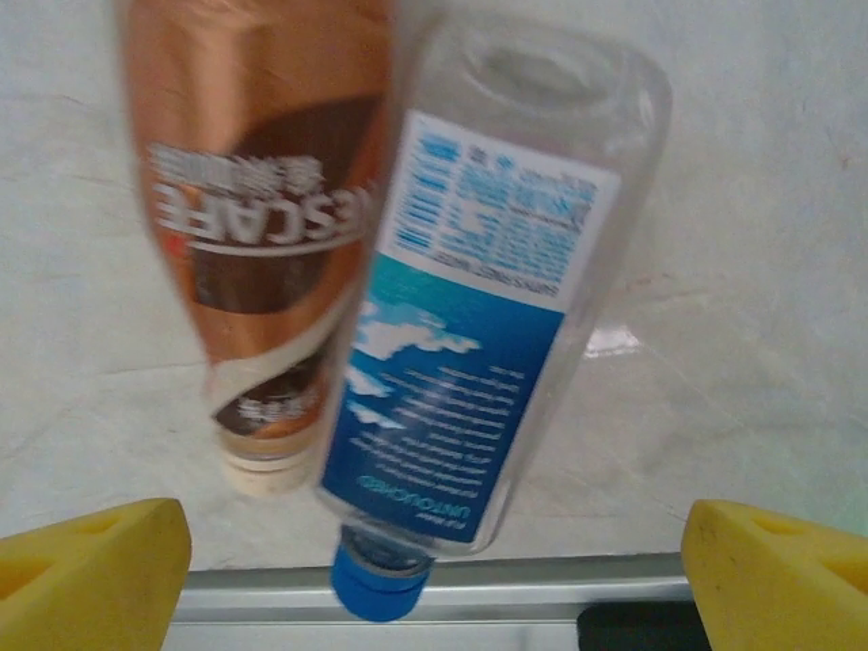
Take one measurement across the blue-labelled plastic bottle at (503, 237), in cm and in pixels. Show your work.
Physical size: about 16.3 cm
Opposite edges: (418, 597), (554, 28)
Size in pixels = sqrt((554 - 418)^2 + (597 - 28)^2) = 585 px
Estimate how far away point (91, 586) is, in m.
0.07
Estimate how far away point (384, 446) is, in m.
0.12
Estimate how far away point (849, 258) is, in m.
0.14
